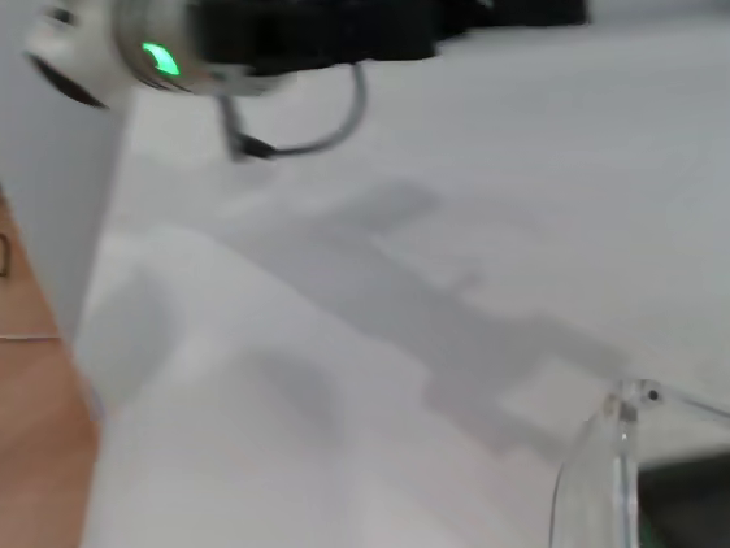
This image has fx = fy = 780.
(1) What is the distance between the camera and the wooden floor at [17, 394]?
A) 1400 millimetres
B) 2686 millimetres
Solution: A) 1400 millimetres
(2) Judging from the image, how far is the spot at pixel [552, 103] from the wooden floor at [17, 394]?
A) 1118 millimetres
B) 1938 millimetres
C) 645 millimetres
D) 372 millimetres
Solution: A) 1118 millimetres
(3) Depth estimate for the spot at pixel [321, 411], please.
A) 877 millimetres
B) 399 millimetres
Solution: B) 399 millimetres
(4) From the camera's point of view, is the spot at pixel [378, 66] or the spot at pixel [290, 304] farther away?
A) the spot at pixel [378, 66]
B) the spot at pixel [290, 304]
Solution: A) the spot at pixel [378, 66]
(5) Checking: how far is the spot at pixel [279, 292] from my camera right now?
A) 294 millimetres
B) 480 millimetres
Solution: B) 480 millimetres
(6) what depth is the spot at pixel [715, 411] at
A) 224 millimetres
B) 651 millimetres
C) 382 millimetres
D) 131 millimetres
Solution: C) 382 millimetres
